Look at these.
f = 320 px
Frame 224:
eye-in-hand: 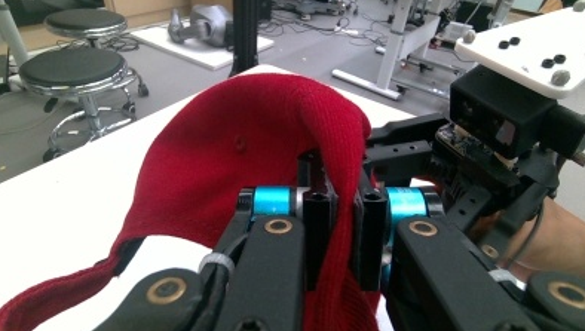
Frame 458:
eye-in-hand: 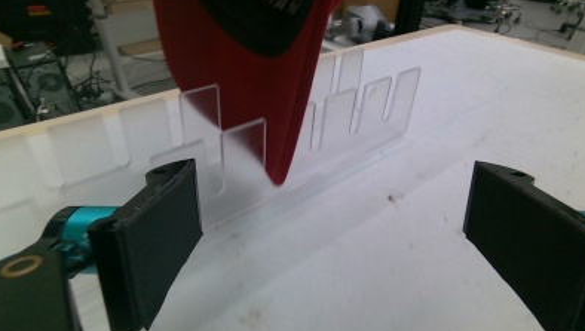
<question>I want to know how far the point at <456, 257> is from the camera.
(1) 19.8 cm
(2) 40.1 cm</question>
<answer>(1) 19.8 cm</answer>
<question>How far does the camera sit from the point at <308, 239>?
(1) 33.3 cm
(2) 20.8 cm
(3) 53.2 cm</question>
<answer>(2) 20.8 cm</answer>
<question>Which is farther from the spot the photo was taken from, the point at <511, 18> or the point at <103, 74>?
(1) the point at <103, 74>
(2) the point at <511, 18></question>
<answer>(2) the point at <511, 18></answer>
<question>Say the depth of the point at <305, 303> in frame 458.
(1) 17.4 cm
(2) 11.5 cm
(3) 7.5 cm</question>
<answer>(1) 17.4 cm</answer>
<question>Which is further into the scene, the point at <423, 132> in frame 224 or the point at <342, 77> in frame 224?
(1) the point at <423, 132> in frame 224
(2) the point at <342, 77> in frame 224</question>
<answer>(2) the point at <342, 77> in frame 224</answer>
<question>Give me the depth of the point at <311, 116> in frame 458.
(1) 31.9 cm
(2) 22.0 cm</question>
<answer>(2) 22.0 cm</answer>
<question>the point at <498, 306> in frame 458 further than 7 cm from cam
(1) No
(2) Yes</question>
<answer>(2) Yes</answer>
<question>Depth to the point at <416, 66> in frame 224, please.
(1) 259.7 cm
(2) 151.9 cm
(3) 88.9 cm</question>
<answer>(1) 259.7 cm</answer>
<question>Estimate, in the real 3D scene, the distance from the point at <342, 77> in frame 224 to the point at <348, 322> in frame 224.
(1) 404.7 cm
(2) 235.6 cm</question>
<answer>(2) 235.6 cm</answer>
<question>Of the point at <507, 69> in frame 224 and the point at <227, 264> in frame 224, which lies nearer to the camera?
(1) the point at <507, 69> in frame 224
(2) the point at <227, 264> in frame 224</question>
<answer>(2) the point at <227, 264> in frame 224</answer>
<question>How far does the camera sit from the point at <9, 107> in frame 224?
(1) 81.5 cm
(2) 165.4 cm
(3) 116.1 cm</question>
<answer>(2) 165.4 cm</answer>
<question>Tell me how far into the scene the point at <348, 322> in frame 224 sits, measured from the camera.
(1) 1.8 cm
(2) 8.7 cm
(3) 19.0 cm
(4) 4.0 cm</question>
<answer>(2) 8.7 cm</answer>
